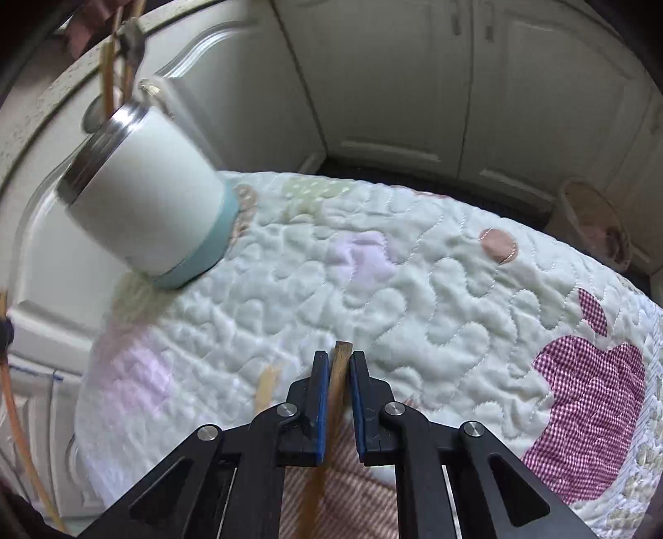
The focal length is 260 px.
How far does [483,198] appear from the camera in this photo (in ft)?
2.358

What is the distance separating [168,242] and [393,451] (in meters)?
0.165

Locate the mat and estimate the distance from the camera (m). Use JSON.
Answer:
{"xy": [415, 269], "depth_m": 0.135}

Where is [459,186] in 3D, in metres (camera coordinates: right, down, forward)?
(0.417, -0.281, 0.739)

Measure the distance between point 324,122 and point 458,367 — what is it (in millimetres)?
833

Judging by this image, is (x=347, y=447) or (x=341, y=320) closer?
(x=347, y=447)

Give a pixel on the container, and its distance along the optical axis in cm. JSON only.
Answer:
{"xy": [149, 207], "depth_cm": 11.9}

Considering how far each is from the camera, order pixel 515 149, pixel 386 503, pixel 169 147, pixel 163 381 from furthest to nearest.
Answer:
pixel 515 149 > pixel 163 381 > pixel 169 147 > pixel 386 503

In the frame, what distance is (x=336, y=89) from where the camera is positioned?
0.605 metres

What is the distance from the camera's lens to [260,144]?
0.577 metres

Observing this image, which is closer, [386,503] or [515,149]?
[386,503]

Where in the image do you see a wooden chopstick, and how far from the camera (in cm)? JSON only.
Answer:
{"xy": [342, 351], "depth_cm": 12.4}

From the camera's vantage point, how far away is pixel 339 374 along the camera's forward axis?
0.116m

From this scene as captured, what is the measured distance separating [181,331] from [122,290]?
0.118 meters

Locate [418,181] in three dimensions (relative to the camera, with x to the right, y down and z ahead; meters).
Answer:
(0.293, -0.305, 0.803)

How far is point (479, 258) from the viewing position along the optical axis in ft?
0.418

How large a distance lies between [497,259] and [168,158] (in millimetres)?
199

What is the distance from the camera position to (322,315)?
13.7 centimetres

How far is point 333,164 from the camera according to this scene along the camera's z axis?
35.48 inches

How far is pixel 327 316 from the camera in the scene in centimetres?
13.6

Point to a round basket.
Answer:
(593,223)
